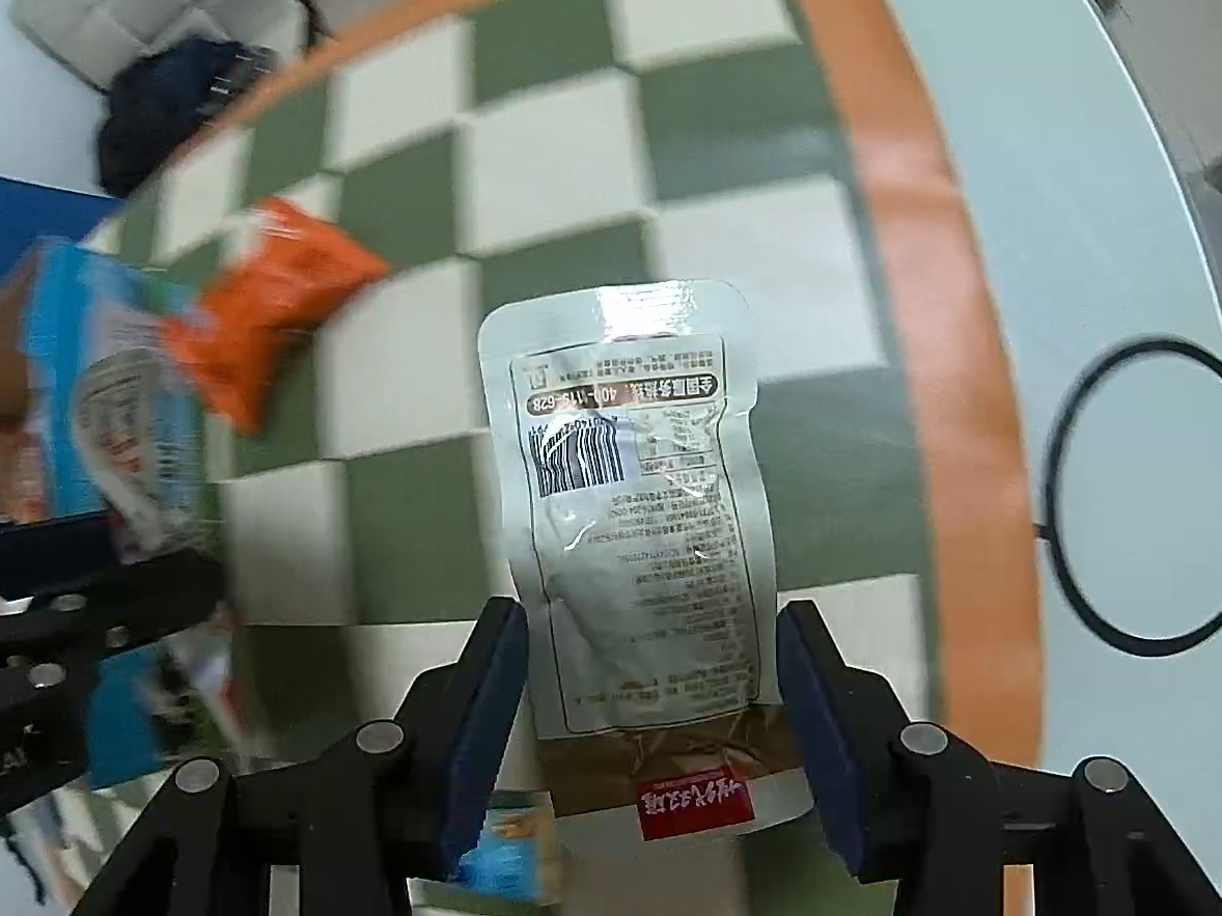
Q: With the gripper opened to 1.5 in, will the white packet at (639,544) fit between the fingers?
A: No
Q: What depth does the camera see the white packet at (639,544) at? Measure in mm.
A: Looks like 127 mm.
